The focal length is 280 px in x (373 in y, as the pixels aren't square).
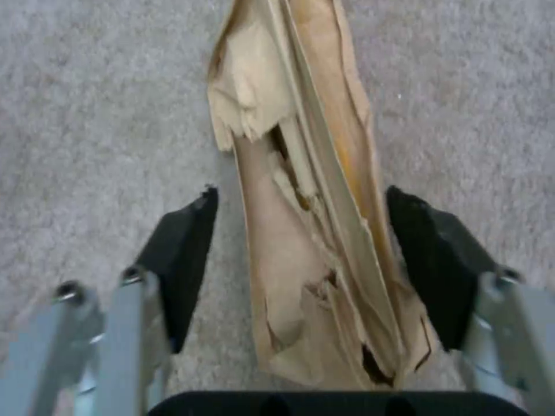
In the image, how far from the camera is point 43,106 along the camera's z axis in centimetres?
19.1

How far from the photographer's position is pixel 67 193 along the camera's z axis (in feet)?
0.588

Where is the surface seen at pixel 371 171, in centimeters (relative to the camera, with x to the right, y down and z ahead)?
(4.4, -1.3, 13.3)

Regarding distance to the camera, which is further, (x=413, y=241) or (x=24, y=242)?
(x=24, y=242)

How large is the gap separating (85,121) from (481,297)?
22.5cm

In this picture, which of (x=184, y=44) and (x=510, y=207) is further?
(x=184, y=44)

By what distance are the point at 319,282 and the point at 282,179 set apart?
0.041m

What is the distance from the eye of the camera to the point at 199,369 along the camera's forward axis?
0.156 meters

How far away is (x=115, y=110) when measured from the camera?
7.36 inches

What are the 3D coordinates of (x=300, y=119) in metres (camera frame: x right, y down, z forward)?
(0.010, -0.029, 0.124)

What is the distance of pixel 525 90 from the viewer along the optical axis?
0.169 meters

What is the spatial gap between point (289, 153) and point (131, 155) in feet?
0.362

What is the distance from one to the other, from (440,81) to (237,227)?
0.467ft

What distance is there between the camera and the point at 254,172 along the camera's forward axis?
0.149 meters

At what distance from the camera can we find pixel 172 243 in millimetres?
90

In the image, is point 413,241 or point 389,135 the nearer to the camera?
point 413,241

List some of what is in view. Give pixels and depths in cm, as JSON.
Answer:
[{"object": "paper bag", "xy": [306, 232], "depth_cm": 13.8}]

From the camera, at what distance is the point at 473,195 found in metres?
0.162
